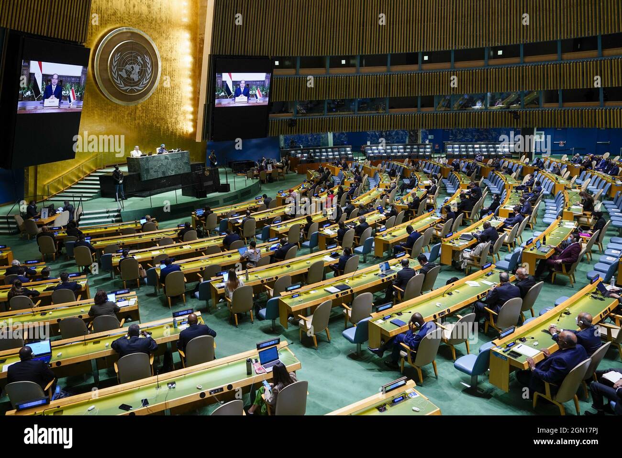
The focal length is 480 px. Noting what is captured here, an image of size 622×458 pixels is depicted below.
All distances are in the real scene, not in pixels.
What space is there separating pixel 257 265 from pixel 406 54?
2293cm

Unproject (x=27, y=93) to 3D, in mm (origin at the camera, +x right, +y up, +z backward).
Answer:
(-8724, 4181, -14945)

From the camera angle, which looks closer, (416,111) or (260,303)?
(260,303)

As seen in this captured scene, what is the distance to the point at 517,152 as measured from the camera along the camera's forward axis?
29062mm

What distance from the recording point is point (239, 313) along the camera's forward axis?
32.4ft

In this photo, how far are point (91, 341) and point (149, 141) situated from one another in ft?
63.1

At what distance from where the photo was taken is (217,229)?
16.8 metres

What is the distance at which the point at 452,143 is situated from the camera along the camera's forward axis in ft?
101

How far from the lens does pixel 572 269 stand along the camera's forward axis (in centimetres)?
1037

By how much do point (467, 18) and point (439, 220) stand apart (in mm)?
17916

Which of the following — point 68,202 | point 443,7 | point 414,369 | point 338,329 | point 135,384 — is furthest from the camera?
point 443,7

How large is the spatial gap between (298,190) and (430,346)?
1418 cm

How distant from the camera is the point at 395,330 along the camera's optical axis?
7207 millimetres

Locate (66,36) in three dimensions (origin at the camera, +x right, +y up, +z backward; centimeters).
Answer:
(-838, 658, -1661)

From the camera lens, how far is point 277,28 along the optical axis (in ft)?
89.1

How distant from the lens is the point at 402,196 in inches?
838

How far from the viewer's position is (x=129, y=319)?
9.59 metres

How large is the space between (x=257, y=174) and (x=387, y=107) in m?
9.80

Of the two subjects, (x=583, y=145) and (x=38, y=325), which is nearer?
(x=38, y=325)

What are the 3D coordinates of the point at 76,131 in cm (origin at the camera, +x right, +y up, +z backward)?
(-859, 355, -1778)

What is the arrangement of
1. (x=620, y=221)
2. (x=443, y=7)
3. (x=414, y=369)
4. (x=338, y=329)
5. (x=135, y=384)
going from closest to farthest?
(x=135, y=384) → (x=414, y=369) → (x=338, y=329) → (x=620, y=221) → (x=443, y=7)

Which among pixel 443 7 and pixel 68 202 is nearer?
pixel 68 202

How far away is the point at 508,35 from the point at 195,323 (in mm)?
25585
